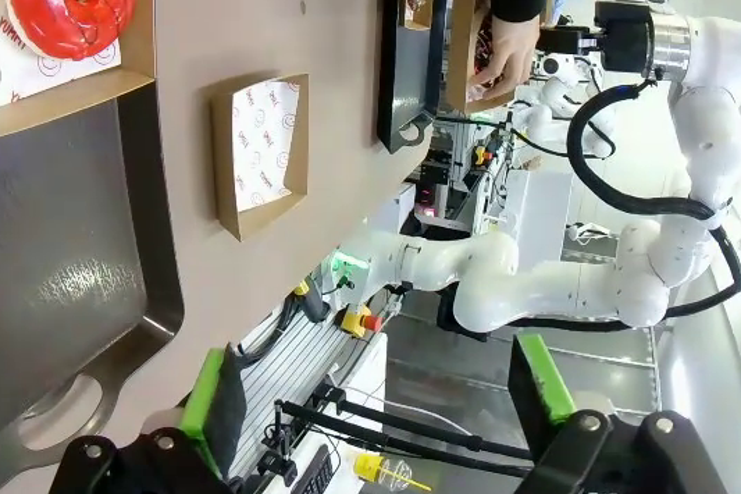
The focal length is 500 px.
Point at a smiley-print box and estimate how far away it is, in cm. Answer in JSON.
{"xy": [255, 113], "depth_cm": 50.1}
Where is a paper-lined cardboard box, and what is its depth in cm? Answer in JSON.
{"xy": [469, 7], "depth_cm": 53.0}
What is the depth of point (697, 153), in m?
0.522
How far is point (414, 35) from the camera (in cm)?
87.2
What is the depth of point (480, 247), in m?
1.083
